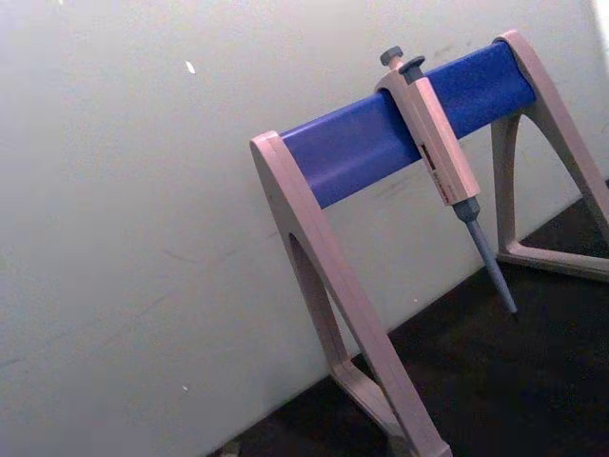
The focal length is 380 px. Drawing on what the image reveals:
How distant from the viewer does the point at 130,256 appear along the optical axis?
0.38m

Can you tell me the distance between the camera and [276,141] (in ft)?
0.93

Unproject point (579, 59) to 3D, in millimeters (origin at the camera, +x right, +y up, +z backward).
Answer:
(410, 244, -556)

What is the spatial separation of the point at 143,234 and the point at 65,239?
0.07 m

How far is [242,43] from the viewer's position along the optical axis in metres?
0.38

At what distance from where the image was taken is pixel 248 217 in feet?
1.36

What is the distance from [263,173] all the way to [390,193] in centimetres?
21.2

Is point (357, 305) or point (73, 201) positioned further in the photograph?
point (73, 201)

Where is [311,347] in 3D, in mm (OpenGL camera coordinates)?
(7, -153, -461)

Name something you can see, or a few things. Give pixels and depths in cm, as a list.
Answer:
- pipette stand (400, 133): 30.7 cm

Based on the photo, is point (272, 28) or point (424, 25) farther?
point (424, 25)

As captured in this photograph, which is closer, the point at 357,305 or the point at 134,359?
the point at 357,305

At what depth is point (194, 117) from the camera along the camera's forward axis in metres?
0.38

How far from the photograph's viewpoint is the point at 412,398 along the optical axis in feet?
0.94

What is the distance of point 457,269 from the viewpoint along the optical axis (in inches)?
19.97

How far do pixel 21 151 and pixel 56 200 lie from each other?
0.05 m

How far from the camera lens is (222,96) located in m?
0.38

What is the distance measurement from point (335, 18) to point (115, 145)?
0.880 feet
